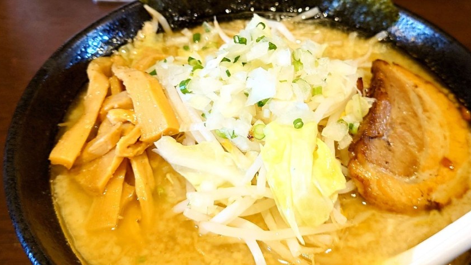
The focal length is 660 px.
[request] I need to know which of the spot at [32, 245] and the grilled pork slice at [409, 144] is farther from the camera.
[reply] The grilled pork slice at [409, 144].
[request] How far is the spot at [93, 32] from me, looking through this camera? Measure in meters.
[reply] 0.300 meters.
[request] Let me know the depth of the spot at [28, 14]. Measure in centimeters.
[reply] 38.2 centimeters.
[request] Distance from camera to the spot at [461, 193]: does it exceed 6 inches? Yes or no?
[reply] Yes.
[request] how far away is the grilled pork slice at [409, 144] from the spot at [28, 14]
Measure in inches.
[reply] 9.5 inches.
